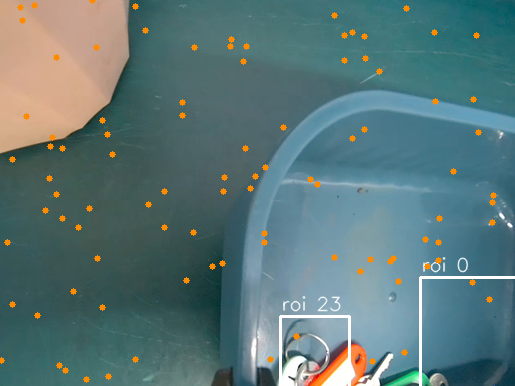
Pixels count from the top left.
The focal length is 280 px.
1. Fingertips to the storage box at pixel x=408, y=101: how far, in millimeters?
115 millimeters.
